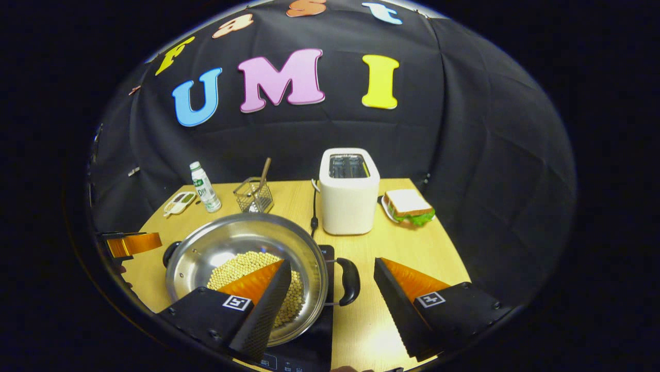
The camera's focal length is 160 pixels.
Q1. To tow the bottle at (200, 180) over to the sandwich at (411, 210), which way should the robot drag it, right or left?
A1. right

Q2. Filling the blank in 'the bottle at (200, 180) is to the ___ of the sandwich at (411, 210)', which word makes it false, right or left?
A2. right

